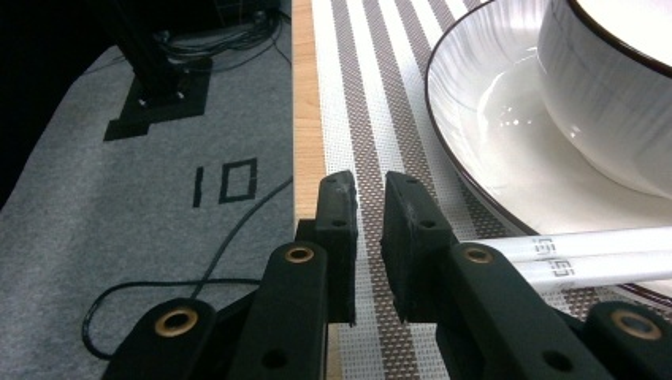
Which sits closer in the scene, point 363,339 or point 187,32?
point 363,339

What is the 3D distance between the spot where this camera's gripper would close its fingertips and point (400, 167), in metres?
0.058

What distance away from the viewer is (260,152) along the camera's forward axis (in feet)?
3.432

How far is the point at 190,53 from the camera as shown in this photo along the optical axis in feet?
4.208

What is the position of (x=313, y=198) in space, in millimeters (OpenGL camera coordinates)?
(-11, -4, -160)

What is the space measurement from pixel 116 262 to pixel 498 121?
0.999m

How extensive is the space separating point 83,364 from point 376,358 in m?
0.917

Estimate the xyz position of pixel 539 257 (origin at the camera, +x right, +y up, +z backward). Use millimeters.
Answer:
(51, -17, -86)

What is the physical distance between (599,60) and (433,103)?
0.058 m

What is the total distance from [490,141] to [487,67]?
47 mm

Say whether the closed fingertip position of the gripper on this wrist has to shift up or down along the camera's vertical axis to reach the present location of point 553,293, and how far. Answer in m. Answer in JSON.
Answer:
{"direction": "down", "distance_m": 0.026}

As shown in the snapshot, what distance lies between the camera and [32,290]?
2.839ft

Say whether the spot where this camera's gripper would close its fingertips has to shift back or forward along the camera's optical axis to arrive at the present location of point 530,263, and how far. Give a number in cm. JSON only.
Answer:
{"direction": "back", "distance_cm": 2.7}

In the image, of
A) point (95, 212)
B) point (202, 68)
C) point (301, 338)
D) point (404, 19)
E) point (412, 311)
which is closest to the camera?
point (301, 338)

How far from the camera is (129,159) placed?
1091 millimetres

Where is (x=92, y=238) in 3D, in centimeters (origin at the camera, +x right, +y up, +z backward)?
(-67.0, -13.1, -93.9)

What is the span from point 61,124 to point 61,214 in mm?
421

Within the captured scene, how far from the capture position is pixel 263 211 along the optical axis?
3.063 feet

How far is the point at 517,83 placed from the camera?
17.4 cm

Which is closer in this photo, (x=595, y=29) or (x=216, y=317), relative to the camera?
(x=216, y=317)

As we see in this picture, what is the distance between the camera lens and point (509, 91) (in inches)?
6.72

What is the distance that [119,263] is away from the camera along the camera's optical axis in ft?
2.908

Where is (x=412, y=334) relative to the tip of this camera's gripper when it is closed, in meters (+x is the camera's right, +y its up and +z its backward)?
(0.018, -0.044, -0.008)

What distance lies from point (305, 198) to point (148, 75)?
3.976 ft

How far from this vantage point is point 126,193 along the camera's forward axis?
39.89 inches

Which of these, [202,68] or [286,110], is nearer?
[286,110]

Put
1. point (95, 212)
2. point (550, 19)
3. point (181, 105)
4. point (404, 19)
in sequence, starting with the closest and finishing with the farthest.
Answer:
point (550, 19) < point (404, 19) < point (95, 212) < point (181, 105)
